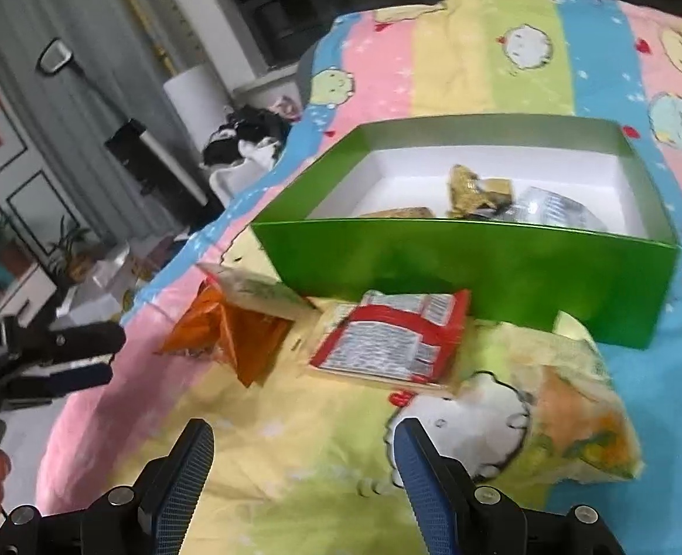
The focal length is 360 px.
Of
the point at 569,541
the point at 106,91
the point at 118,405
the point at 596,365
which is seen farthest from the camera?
the point at 106,91

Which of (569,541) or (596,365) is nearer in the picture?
(569,541)

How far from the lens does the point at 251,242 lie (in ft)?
1.213

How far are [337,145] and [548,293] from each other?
24.5 cm

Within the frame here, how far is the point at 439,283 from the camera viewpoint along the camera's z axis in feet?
0.681

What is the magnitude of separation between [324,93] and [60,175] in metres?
2.094

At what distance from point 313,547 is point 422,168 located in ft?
1.175

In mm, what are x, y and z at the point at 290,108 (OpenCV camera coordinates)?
(-90, -333, 651)

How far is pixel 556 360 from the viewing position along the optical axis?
0.441ft

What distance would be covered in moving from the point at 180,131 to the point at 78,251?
1213mm

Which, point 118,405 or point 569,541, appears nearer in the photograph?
point 569,541

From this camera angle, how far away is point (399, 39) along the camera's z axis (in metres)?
0.492

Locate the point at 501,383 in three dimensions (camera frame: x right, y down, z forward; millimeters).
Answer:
(90, 55, 179)

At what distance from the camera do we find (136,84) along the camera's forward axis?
1148 millimetres

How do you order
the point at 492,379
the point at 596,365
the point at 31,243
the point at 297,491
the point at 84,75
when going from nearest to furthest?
the point at 596,365
the point at 297,491
the point at 492,379
the point at 84,75
the point at 31,243

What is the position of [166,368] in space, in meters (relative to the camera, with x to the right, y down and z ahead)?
(-0.142, 0.072, 0.264)

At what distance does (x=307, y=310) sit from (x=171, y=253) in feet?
4.405

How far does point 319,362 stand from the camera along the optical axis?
208mm

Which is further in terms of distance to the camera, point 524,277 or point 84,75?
point 84,75

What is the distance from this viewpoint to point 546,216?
0.641 feet

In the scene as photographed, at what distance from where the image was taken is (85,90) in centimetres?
122.4

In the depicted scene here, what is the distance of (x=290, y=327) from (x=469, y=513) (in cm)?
21.4

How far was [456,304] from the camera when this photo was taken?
0.196m
